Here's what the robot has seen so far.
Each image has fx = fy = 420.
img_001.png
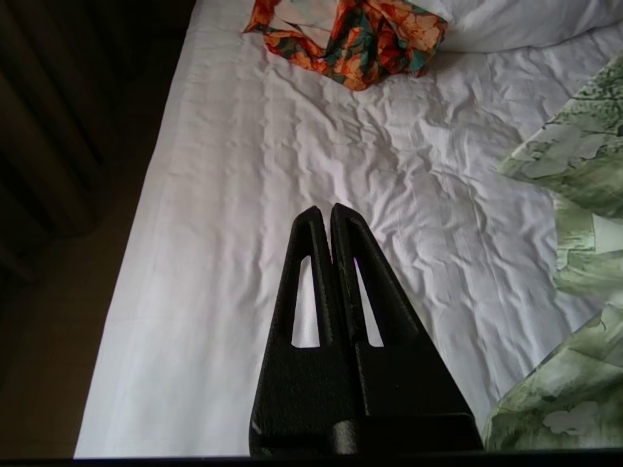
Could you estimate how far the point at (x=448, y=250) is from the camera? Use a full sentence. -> Relative to the camera, the point at (x=448, y=250) sits at a depth of 680 mm.
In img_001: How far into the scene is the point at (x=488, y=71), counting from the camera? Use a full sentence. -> The distance from the camera to the point at (x=488, y=71) comes out to 937 mm.
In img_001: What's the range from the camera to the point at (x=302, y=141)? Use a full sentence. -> The distance from the camera to the point at (x=302, y=141) comes out to 817 mm.
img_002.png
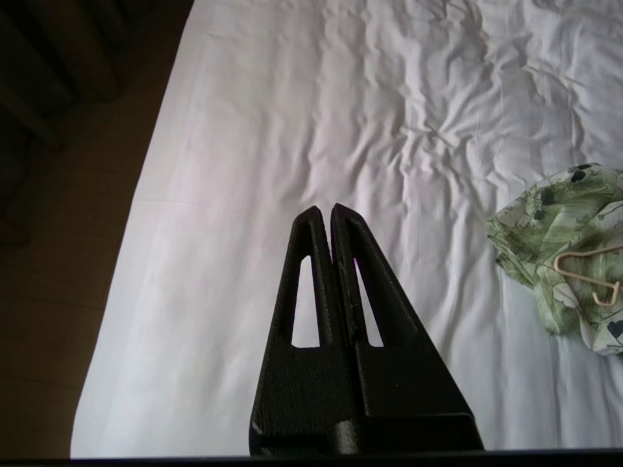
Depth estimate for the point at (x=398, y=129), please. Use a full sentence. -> The point at (x=398, y=129) has a depth from the camera of 598 mm.
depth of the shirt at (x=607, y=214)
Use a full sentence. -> In this image, the depth of the shirt at (x=607, y=214) is roughly 486 mm.
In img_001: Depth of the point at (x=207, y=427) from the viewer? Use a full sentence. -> The camera is separated from the point at (x=207, y=427) by 518 mm.
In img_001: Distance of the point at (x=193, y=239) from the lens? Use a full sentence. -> By my estimate, the point at (x=193, y=239) is 685 mm from the camera.
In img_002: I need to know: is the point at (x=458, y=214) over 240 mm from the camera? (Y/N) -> Y.
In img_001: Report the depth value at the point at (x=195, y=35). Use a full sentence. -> The photo places the point at (x=195, y=35) at a depth of 1031 mm.
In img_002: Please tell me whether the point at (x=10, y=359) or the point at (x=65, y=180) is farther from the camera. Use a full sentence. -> Comparing the point at (x=10, y=359) with the point at (x=65, y=180), the object at greater depth is the point at (x=65, y=180).
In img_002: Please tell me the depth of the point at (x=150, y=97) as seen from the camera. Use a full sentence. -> The camera depth at the point at (x=150, y=97) is 1351 mm.
